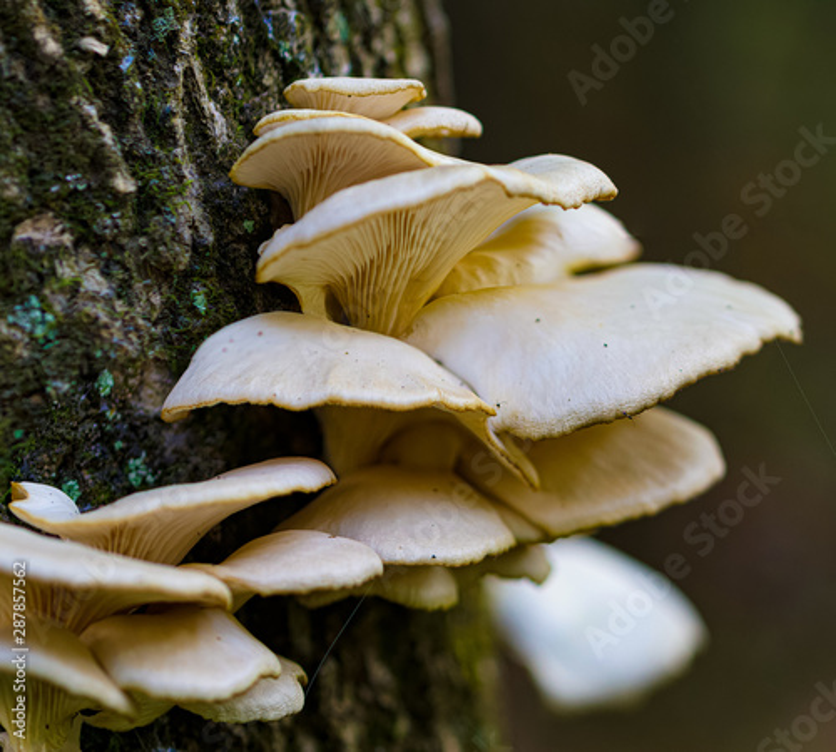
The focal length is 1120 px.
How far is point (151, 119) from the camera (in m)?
0.264
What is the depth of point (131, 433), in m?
0.265
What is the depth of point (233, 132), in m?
0.281
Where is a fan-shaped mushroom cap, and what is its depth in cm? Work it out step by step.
Position in the image: (596, 341)
Opposite edges: (408, 341), (796, 318)
Apparent size = sqrt((796 - 408)**2 + (341 - 318)**2) = 389 px
Actual size ~ 9.5 cm
Distance from the camera = focal length * actual size / apparent size = 1120 * 9.5 / 389 = 27.4 cm
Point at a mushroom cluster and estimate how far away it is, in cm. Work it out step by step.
Position in the image: (468, 340)
Opposite edges: (233, 169), (684, 500)
Apparent size = sqrt((684 - 233)**2 + (500 - 169)**2) = 559 px
Actual size ~ 13.6 cm
Distance from the camera = focal length * actual size / apparent size = 1120 * 13.6 / 559 = 27.2 cm
